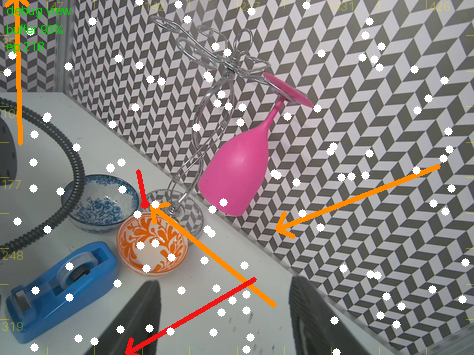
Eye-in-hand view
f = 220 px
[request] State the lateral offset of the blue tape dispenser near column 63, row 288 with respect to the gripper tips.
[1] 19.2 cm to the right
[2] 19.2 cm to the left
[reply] [2]
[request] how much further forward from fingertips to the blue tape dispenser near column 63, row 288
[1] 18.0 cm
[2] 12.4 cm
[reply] [2]
